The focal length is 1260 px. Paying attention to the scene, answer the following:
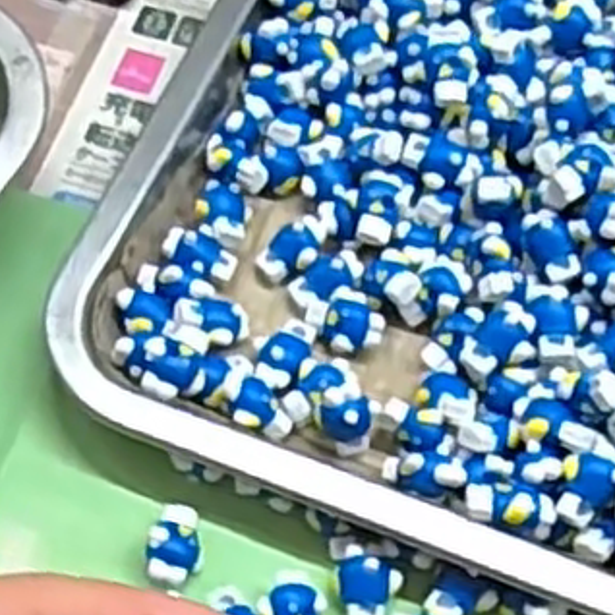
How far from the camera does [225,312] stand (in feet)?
1.174

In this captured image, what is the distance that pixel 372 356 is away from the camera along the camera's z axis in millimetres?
365

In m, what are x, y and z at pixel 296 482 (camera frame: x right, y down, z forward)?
(-0.003, 0.047, 0.335)

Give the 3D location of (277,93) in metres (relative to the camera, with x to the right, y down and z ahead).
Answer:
(-0.010, -0.067, 0.395)

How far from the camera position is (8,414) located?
353mm

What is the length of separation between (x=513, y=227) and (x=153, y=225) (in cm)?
10.6

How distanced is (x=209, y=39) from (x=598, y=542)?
0.194 m

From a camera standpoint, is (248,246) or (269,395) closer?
(269,395)

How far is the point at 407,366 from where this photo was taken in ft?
1.192

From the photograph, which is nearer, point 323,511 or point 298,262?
point 323,511

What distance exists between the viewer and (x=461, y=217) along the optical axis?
1.234 feet

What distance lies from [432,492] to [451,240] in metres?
0.082

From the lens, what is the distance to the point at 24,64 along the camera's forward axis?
364 mm

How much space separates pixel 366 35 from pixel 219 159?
0.062 m

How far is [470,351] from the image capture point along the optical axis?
1.138ft

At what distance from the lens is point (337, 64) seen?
389 mm

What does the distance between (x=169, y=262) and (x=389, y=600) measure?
0.382ft

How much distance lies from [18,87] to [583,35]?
0.172 m

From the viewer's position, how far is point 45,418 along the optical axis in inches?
13.92

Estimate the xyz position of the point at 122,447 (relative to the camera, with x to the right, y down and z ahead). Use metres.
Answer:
(-0.052, 0.039, 0.348)
